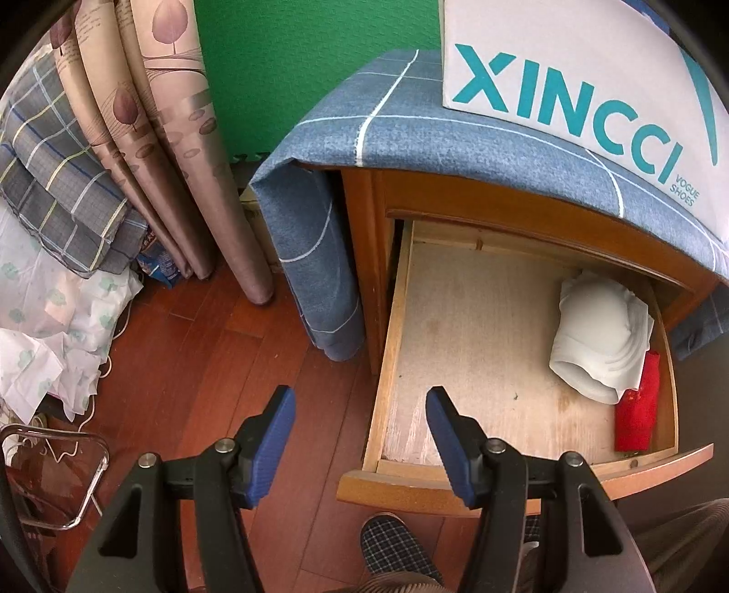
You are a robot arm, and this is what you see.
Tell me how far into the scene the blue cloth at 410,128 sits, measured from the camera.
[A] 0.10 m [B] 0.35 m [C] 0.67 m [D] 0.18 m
A
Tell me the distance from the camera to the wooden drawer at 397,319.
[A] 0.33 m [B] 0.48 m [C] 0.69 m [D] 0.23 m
D
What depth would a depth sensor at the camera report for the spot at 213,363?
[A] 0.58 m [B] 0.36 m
A
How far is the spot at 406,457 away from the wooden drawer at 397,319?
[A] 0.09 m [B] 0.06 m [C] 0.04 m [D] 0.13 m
D
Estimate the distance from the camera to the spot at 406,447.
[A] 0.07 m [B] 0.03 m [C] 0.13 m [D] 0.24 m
D
